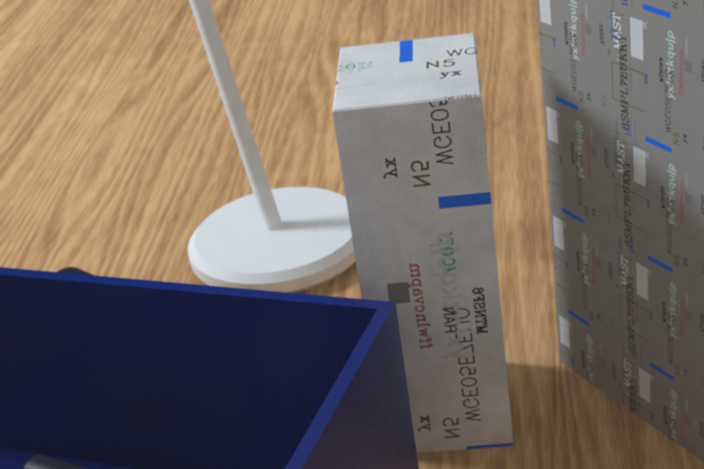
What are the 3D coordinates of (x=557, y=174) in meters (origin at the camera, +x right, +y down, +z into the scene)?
(0.103, -0.030, 0.636)

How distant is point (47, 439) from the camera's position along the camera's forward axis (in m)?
0.681

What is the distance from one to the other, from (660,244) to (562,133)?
7.5 cm

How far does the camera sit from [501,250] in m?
0.812

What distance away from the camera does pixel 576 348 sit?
682mm

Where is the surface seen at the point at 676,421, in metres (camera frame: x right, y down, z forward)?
(0.160, 0.092, 0.625)

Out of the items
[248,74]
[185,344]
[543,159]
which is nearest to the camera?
[185,344]

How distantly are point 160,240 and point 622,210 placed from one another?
384 millimetres

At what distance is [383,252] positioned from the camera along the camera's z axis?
592mm

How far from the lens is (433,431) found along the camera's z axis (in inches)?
25.37

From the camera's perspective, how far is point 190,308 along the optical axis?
0.595 m

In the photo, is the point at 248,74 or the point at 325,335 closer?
the point at 325,335

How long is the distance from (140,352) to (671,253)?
0.843ft

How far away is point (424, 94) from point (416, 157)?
2.9cm

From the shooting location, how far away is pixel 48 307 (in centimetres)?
62.8

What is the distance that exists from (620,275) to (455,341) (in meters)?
0.087

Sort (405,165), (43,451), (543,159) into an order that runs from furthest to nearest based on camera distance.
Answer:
1. (543,159)
2. (43,451)
3. (405,165)

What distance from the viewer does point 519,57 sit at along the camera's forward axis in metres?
1.072

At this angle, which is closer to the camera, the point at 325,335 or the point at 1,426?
the point at 325,335

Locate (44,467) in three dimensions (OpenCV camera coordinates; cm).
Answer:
(-15.2, 11.6, 63.0)

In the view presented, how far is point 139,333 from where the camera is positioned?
2.018 feet

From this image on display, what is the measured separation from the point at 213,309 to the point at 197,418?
72mm

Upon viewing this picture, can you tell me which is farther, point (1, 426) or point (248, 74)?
point (248, 74)
